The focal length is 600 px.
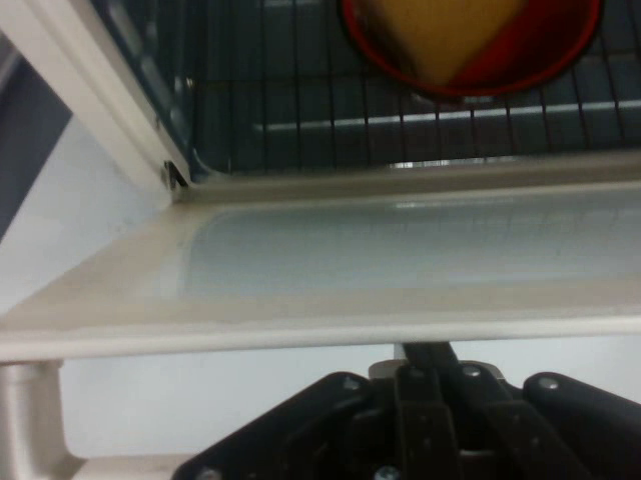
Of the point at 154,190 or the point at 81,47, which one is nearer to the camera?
the point at 81,47

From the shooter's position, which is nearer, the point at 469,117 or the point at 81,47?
the point at 81,47

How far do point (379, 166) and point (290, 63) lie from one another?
4.18 inches

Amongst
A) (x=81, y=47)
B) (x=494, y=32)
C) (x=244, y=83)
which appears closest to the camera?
(x=81, y=47)

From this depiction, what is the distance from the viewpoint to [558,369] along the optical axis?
383 mm

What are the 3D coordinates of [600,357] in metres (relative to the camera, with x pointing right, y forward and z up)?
(0.175, 0.384, -0.074)

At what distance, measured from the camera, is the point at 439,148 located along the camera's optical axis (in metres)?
0.417

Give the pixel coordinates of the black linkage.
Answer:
(431, 421)

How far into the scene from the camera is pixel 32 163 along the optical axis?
0.473 m

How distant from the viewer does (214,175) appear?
0.399m

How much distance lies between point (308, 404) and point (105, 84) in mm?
211

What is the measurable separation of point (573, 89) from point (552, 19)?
73 mm

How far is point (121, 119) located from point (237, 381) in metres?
0.184

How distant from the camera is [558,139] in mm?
412

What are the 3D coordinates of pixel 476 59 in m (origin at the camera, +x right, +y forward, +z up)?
(0.097, 0.384, 0.113)

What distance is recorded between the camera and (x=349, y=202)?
386 millimetres

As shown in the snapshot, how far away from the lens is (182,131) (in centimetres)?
37.7

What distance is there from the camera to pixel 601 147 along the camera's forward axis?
0.407m
